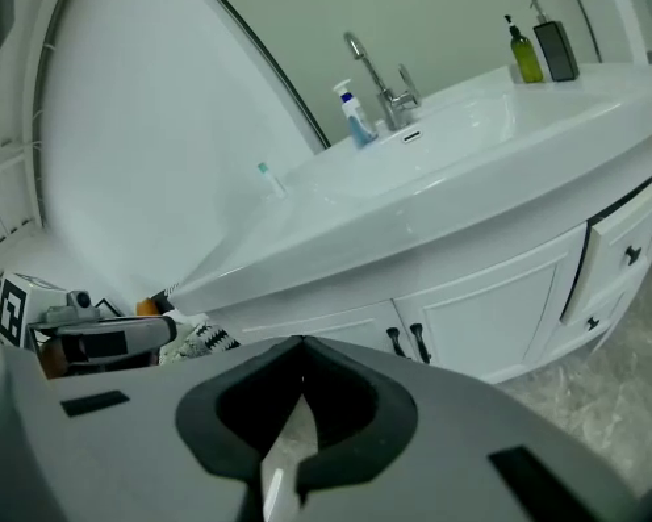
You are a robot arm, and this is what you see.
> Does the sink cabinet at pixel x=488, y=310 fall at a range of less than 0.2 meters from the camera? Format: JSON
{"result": false}
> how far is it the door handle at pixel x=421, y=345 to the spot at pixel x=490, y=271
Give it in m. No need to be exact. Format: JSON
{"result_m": 0.15}
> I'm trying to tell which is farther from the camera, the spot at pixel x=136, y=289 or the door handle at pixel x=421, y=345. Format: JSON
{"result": "spot at pixel x=136, y=289"}
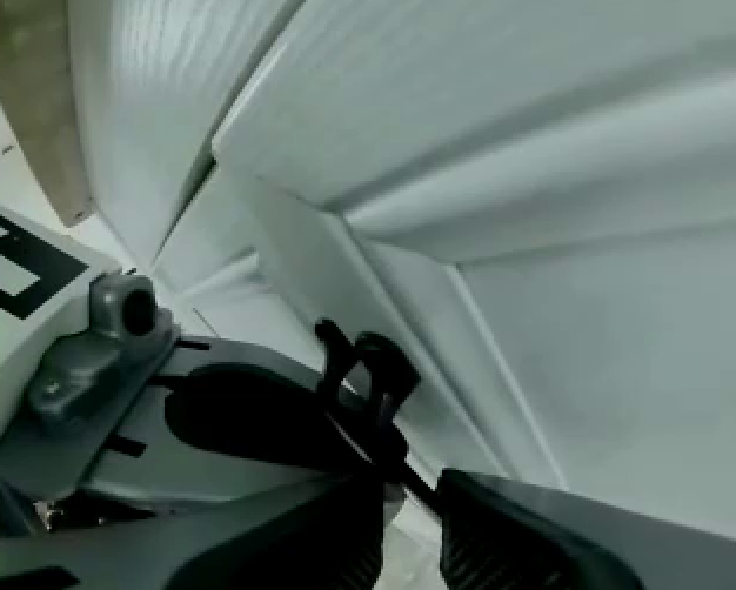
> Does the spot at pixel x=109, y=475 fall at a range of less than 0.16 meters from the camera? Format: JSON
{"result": true}
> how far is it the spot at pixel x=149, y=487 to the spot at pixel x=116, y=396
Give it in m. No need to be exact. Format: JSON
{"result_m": 0.04}
